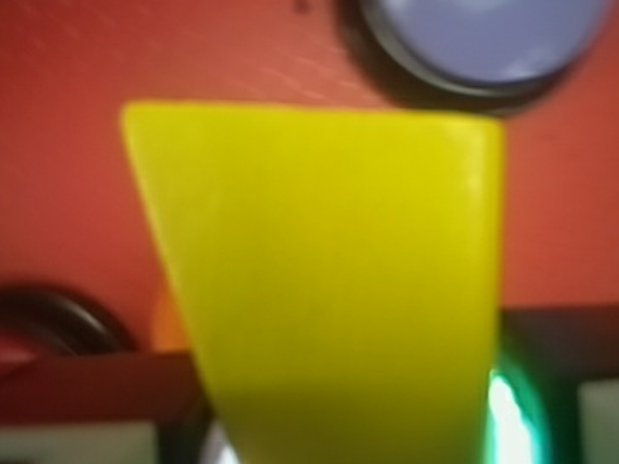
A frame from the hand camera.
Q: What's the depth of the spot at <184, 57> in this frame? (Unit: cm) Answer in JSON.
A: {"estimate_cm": 18.1}
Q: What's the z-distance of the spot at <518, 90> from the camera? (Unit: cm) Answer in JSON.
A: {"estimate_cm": 16.1}
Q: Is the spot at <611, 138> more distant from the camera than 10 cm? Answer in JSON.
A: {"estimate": true}
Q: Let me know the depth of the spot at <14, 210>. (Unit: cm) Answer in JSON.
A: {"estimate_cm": 18.8}
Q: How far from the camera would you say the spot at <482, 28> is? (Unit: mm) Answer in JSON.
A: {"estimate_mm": 147}
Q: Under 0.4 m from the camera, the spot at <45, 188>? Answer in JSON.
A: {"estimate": true}
